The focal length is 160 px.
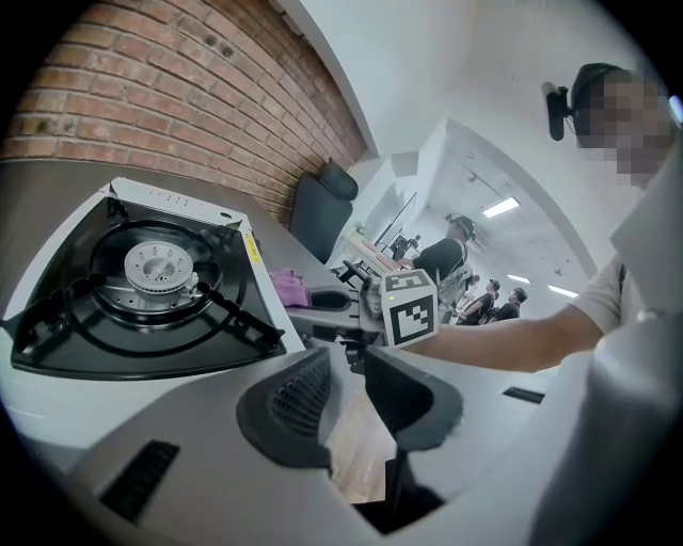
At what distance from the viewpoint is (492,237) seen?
3581 mm

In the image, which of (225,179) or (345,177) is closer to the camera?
(225,179)

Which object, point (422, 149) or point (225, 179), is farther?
point (422, 149)

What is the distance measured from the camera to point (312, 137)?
0.699m

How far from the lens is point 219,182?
0.522m

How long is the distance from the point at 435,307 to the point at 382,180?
137.5 centimetres

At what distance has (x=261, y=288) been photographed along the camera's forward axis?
0.582 feet

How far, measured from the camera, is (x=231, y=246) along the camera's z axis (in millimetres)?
195

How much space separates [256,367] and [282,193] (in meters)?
0.957

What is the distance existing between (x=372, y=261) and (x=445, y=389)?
49.85 inches

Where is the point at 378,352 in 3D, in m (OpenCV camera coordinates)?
(0.022, 0.054, 0.097)

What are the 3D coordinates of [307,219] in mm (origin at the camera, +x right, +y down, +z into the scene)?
(-216, -300, 916)

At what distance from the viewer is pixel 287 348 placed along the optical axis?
0.136 m

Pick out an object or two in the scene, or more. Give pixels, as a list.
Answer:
- portable stove [156, 266]
- ceiling light [503, 207]

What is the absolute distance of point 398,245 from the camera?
3.430 metres

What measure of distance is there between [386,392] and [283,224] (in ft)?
3.622

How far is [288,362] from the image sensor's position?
85 mm

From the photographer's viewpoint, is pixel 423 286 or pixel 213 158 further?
pixel 213 158
